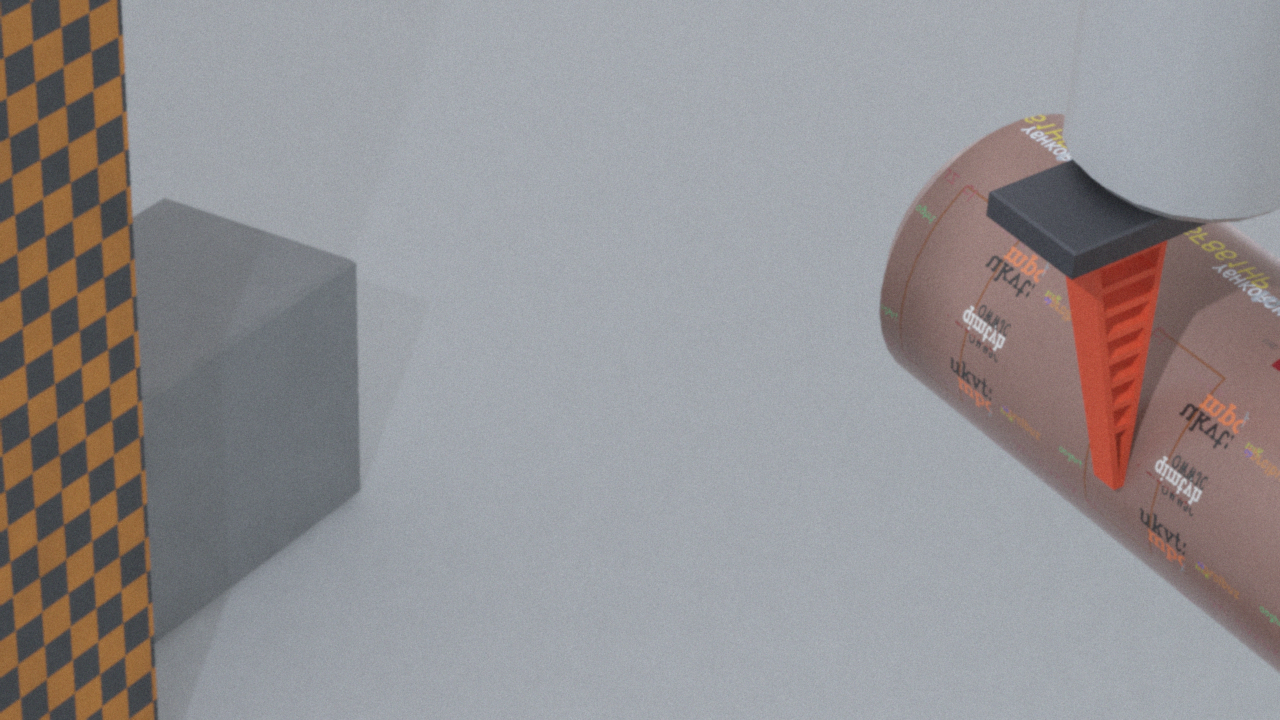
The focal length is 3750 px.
Estimate the distance between the camera and pixel (1273, 347). Give it in feet. 2.3 feet
Pixel (361, 359) — depth? Give it in feet. 10.0 feet
Say whether pixel (1092, 294) sits closer to the lens than pixel (1007, 45) does. Yes or no? yes
